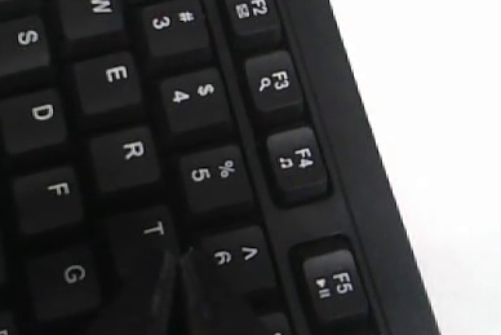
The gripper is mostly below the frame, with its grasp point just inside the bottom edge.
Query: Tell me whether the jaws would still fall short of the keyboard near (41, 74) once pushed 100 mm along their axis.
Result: No.
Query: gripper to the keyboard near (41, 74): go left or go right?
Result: Left.
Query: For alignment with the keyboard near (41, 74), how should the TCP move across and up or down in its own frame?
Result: 31 mm left, 38 mm up.
